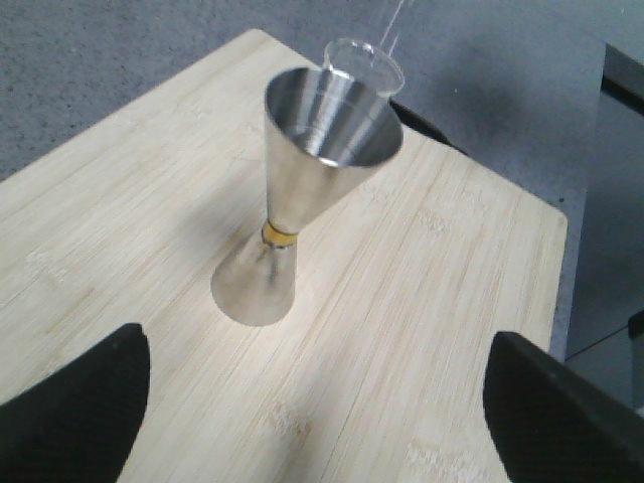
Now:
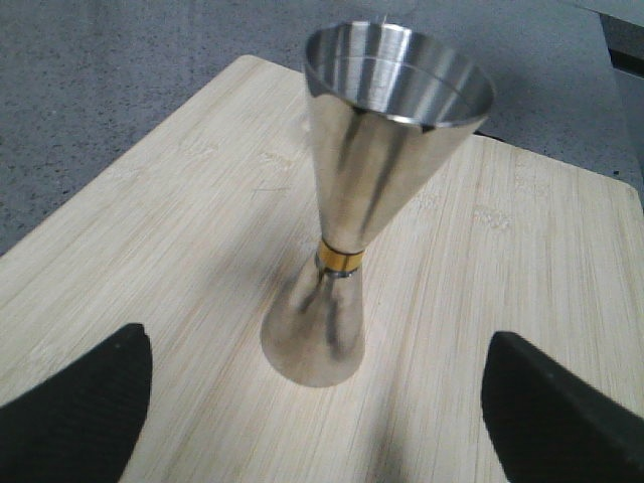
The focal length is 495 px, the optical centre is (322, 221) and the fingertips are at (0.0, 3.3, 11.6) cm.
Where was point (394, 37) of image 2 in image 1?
[341, 82]
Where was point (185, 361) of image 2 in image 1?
[148, 286]
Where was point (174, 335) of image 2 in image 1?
[143, 264]
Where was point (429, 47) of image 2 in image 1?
[367, 94]
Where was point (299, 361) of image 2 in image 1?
[237, 304]
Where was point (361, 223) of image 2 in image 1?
[296, 216]
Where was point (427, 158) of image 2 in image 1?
[342, 185]
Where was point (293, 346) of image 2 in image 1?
[234, 292]
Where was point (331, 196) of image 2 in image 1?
[275, 192]
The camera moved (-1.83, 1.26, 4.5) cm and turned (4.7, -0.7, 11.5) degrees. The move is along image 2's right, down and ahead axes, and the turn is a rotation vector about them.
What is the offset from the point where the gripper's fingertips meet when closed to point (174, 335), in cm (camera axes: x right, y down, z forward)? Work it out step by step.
Match in image 1: (143, 264)
Lens distortion: small
With the camera's turn undone = (143, 264) rotated by (-4.7, 0.7, -11.5) degrees = (164, 339)
Disparity in x = 164 − 174 = -10 px
Pixels from centre = 164 − 322 = -158 px
Depth = (focal length × move right − pixels from centre × move ahead) / disparity = (495 × (-1.83) − (-158) × 4.5) / (-10) = (-905.85 − (-711)) / (-10) = -194.85 / (-10) = 19.5 cm
Right of the camera = (x − centre x) × depth / focal length = (174 − 322) × 19.5 / 495 = -5.8 cm
Down from the camera = (y − centre y) × depth / focal length = (335 − 221) × 19.5 / 495 = 4.5 cm
Offset = (right, down, depth) − fingertips = (-5.8, 4.5, 19.5) − (0.0, 3.3, 11.6) = (-5.8, 1.2, 7.9) cm
Is that point where the fingertips would close? no
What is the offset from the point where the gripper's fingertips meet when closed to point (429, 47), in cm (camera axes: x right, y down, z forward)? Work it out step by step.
Match in image 1: (367, 94)
Lens distortion: small
With the camera's turn undone = (367, 94) rotated by (-4.7, 0.7, -11.5) degrees = (350, 129)
Disparity in y = 129 − 47 = 82 px
Pixels from centre = 129 − 221 = -92 px
Depth = (focal length × move down − pixels from centre × move ahead) / disparity = (495 × 1.26 − (-92) × 4.5) / 82 = (623.7 − (-414)) / 82 = 1037.7 / 82 = 12.7 cm
Right of the camera = (x − centre x) × depth / focal length = (429 − 322) × 12.7 / 495 = 2.7 cm
Down from the camera = (y − centre y) × depth / focal length = (47 − 221) × 12.7 / 495 = -4.5 cm
Offset = (right, down, depth) − fingertips = (2.7, -4.5, 12.7) − (0.0, 3.3, 11.6) = (2.7, -7.8, 1.1) cm
Is that point where the fingertips would close? no
